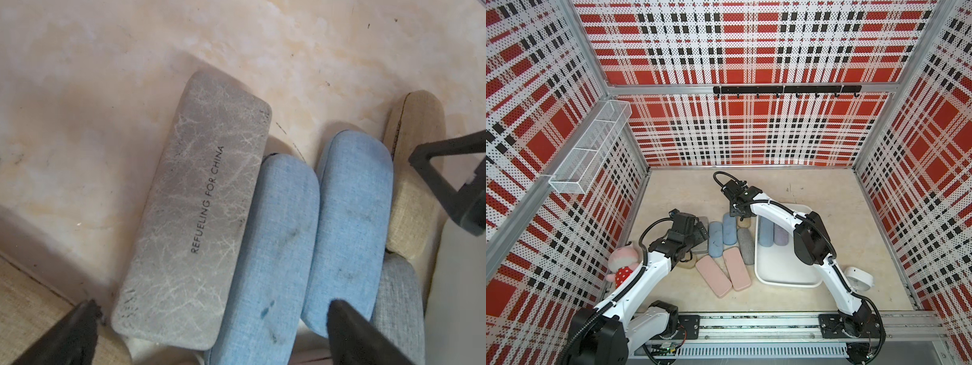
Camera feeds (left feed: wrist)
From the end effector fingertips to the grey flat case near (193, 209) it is 0.07 m.
